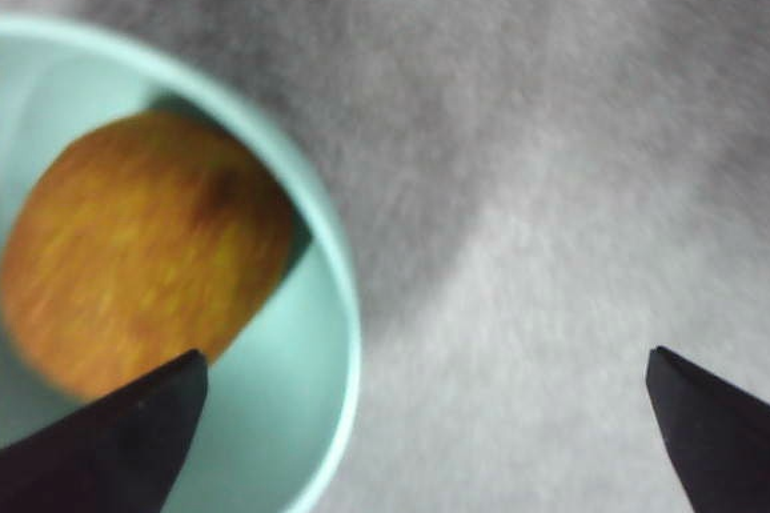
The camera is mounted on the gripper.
Vertical direction in the photo, the mint-green bowl near [277, 415] to the brownish-orange fruit near [151, 239]: up.
To place the mint-green bowl near [277, 415] at the brownish-orange fruit near [151, 239], the robot would have to move it horizontally to the left in the image.
